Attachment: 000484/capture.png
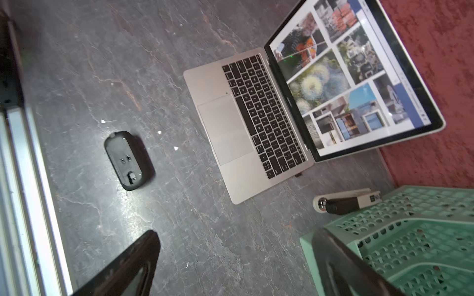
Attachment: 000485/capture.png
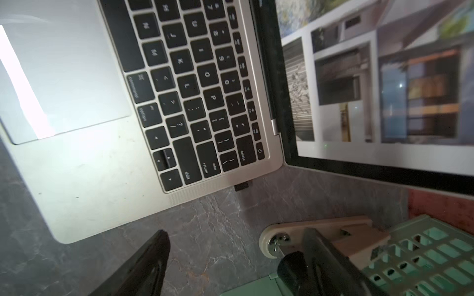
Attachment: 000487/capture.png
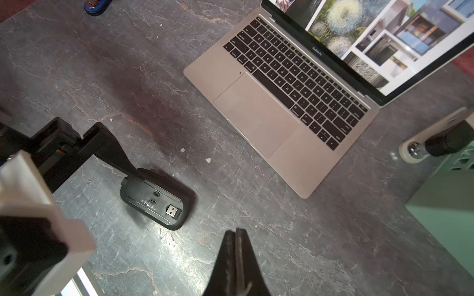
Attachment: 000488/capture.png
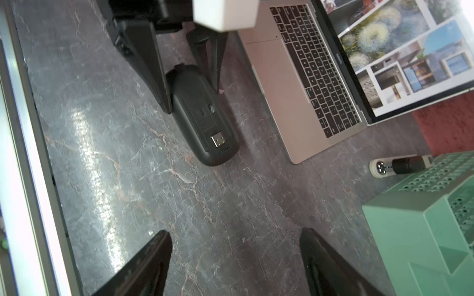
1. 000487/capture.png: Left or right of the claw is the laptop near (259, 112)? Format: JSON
{"answer": "right"}
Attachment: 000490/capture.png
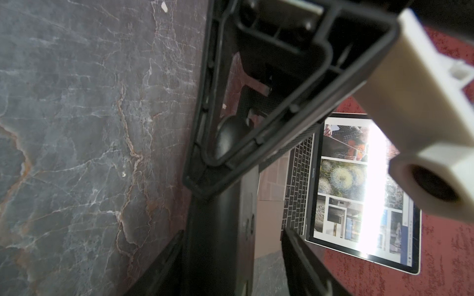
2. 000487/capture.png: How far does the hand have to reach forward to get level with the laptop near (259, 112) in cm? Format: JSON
{"answer_cm": 22.9}
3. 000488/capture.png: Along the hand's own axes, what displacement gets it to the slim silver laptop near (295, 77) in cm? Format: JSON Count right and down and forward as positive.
{"right_cm": 11.7, "down_cm": -5.3, "forward_cm": 28.4}
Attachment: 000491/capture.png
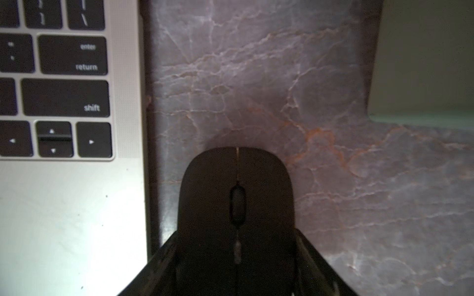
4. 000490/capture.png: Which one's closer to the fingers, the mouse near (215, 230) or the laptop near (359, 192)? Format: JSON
{"answer": "mouse"}
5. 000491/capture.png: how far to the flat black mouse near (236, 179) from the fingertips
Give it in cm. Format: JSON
{"answer_cm": 4.0}
